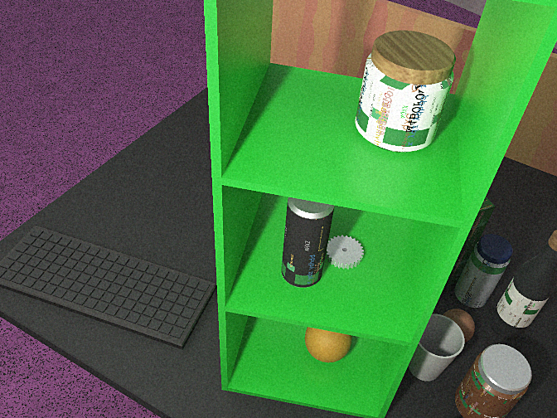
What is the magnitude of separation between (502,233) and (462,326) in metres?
0.308

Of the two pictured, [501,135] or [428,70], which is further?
[428,70]

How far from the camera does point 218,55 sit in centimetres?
41.1

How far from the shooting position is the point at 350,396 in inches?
31.29

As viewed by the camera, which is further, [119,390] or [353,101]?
[119,390]

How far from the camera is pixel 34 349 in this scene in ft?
5.434

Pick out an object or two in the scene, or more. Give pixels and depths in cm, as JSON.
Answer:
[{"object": "cup", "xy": [438, 343], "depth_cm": 83.5}, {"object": "bottle", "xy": [530, 289], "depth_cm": 79.4}, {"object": "can", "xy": [305, 241], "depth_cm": 60.6}, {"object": "jar", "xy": [404, 90], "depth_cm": 48.4}]

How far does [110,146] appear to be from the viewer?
233.9 cm

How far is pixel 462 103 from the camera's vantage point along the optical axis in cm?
57.4

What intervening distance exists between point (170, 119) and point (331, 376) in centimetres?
72.6

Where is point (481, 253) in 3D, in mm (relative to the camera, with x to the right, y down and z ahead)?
(328, 72, 847)

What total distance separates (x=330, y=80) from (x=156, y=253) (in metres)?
0.508

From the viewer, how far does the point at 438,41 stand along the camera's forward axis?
513 mm

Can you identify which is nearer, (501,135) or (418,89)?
(501,135)

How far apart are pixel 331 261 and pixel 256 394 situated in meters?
0.246

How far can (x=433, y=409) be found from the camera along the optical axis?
2.610 feet

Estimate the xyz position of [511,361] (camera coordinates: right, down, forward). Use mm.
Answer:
(323, 211, 722)

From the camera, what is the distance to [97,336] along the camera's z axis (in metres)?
0.858
